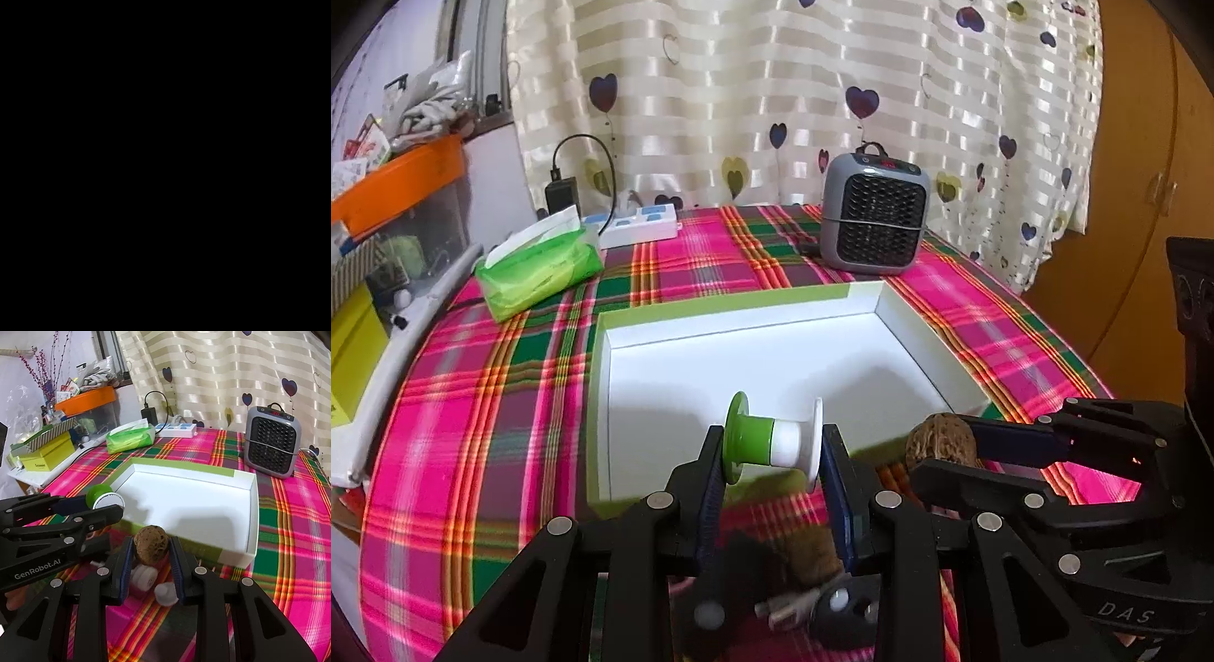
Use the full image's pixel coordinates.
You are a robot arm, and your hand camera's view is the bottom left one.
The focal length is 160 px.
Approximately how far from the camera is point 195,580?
0.073m

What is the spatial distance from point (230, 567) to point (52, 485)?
449mm

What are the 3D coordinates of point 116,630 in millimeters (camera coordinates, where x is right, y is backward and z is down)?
(-47, -115, 142)

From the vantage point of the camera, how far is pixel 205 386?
431 mm

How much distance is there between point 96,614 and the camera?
0.142 ft

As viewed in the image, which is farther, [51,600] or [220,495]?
[220,495]

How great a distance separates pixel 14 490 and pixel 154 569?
116.2cm

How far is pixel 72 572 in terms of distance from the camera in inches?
6.64

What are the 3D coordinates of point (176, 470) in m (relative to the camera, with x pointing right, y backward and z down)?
(0.020, -0.287, -0.047)

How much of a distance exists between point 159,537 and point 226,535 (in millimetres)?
122

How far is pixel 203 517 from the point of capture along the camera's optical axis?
220 millimetres

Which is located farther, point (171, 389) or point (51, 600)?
point (171, 389)

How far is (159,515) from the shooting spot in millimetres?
230

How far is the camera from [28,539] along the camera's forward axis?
7.5 cm

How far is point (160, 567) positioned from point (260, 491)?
215mm

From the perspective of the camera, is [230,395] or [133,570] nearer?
[133,570]

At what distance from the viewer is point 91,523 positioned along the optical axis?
115 millimetres
